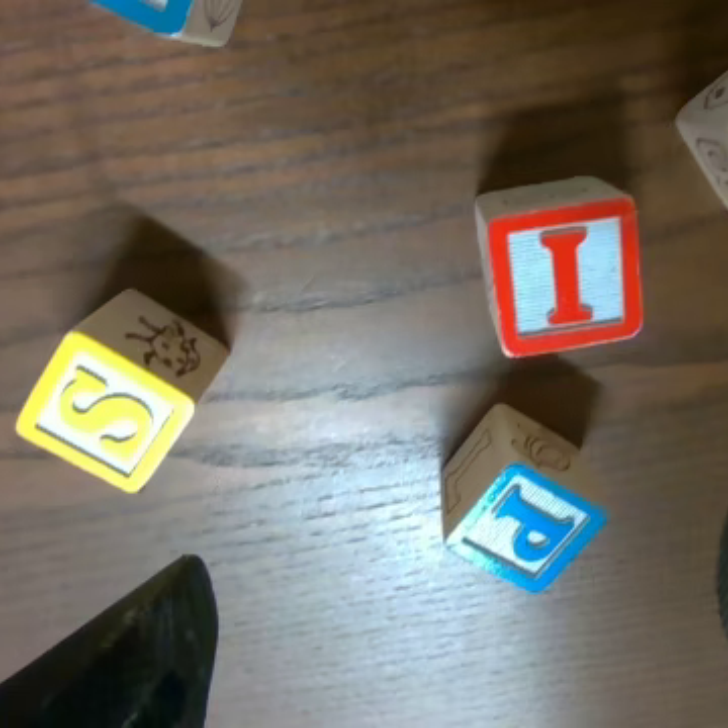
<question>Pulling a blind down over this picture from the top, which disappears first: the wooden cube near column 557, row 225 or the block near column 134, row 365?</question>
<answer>The wooden cube</answer>
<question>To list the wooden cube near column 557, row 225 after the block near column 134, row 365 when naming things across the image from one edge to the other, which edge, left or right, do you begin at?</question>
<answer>Left</answer>
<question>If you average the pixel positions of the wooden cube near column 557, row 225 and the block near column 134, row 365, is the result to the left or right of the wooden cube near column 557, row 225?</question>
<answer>Left</answer>
